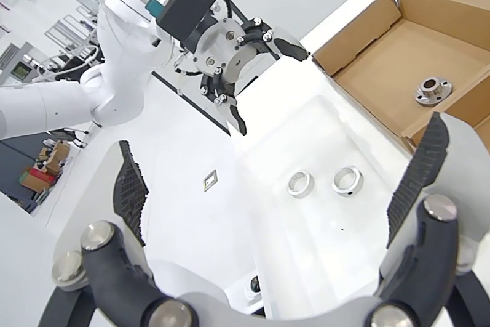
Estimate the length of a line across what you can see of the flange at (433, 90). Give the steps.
Physical size ≈ 5.9 cm
Opposite edges: (417, 102), (447, 80)
Size in pixels = √((447 − 417)² + (102 − 80)²) = 37 px
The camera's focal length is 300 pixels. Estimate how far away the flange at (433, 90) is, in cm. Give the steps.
Distance from the camera = focal length × physical size ÷ size in pixels = 300 × 5.9 ÷ 37 = 47.8 cm
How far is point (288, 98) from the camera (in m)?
0.718
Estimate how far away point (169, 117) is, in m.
3.119
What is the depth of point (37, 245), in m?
0.353
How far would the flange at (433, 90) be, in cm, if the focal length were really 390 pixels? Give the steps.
Distance from the camera = focal length × physical size ÷ size in pixels = 390 × 5.9 ÷ 37 = 62.2 cm
